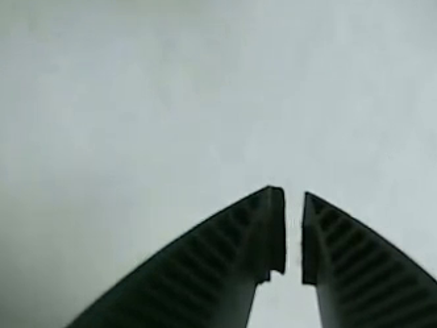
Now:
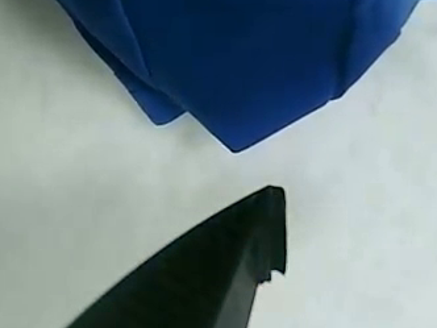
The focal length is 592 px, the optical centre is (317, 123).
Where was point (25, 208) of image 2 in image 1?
[37, 123]
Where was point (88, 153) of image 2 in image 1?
[82, 68]
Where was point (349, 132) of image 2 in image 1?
[307, 18]
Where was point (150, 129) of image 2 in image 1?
[131, 40]
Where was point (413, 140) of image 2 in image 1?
[367, 18]
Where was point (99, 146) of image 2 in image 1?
[90, 61]
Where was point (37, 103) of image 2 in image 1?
[31, 29]
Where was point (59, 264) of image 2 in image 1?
[75, 168]
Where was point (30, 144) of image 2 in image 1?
[32, 66]
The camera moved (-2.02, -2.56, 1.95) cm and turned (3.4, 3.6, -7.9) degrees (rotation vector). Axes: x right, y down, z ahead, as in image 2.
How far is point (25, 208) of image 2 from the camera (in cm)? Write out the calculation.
Match in image 1: (37, 123)
Lens distortion: small
Without the rotation = (37, 123) rotated by (-3.4, -3.6, 7.9) degrees = (-9, 116)
Parallax in y = 116 - 208 = -92 px
Pixels from centre = 116 - 123 = -7 px
Depth = (focal length * move down - pixels from centre * move ahead) / parallax = (592 * (-2.56) - (-7) * 1.95) / (-92) = (-1515.52 - (-13.65)) / (-92) = -1501.87 / (-92) = 16.3 cm
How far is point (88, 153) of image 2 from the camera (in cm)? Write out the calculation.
Match in image 1: (82, 68)
Lens distortion: small
Without the rotation = (82, 68) rotated by (-3.4, -3.6, 7.9) degrees = (47, 67)
Parallax in y = 67 - 153 = -86 px
Pixels from centre = 67 - 123 = -56 px
Depth = (focal length * move down - pixels from centre * move ahead) / parallax = (592 * (-2.56) - (-56) * 1.95) / (-86) = (-1515.52 - (-109.2)) / (-86) = -1406.32 / (-86) = 16.4 cm
